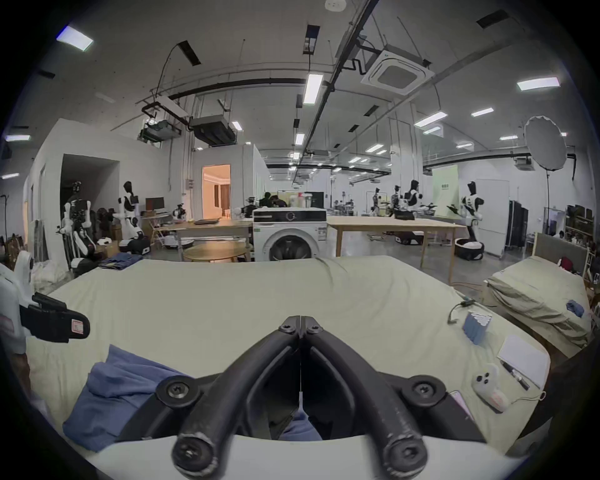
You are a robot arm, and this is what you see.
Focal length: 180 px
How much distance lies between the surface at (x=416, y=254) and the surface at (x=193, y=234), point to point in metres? around 3.7 m
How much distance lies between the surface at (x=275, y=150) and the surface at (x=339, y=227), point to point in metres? around 7.8 m
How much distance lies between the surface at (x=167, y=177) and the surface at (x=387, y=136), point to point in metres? around 8.7 m
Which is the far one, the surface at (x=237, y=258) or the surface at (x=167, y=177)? the surface at (x=167, y=177)
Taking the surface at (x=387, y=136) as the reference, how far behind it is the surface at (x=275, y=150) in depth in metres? around 1.6 m
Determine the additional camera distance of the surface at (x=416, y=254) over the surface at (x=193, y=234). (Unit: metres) around 1.6 m
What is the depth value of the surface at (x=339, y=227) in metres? around 1.4 m
